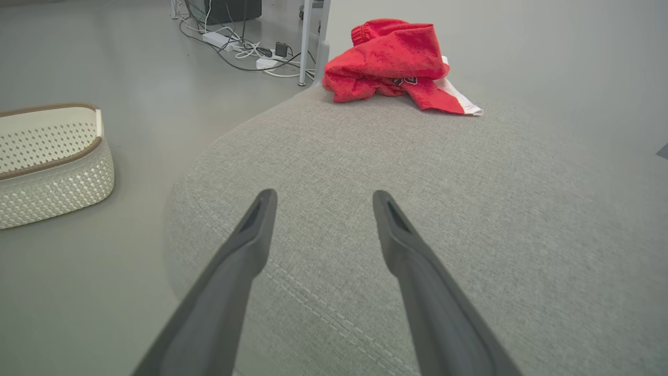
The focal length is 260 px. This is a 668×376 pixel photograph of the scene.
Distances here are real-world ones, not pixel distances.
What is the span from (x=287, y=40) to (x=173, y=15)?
32.00 inches

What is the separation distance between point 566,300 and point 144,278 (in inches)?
25.91

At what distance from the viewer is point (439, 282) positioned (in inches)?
2.67

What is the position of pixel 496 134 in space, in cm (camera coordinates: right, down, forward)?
(18.8, -5.1, 29.7)

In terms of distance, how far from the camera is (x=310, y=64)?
3.712 ft

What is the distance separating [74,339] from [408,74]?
2.296 feet

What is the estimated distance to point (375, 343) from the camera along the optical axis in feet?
0.48

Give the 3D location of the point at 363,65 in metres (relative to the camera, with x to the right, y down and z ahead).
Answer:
(0.032, -0.129, 0.290)

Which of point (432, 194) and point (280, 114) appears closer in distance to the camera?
point (432, 194)

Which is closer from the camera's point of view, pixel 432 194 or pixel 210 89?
pixel 432 194

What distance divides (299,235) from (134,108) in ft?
3.44

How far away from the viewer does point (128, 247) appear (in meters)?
0.55

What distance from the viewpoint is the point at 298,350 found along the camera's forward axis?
160mm

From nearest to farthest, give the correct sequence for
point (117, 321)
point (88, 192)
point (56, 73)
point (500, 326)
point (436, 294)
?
1. point (436, 294)
2. point (500, 326)
3. point (117, 321)
4. point (88, 192)
5. point (56, 73)

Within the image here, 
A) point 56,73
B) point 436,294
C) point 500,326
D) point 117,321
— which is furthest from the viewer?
point 56,73

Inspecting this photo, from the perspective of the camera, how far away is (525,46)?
0.62 metres

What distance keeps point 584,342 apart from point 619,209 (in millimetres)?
158

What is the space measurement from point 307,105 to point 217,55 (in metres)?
1.27

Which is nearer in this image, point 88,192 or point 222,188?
point 222,188

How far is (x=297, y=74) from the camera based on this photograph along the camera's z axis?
123.2 centimetres

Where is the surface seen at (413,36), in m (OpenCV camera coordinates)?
(0.089, -0.161, 0.288)

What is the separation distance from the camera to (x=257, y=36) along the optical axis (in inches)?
59.97

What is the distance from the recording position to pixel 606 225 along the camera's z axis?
0.683ft
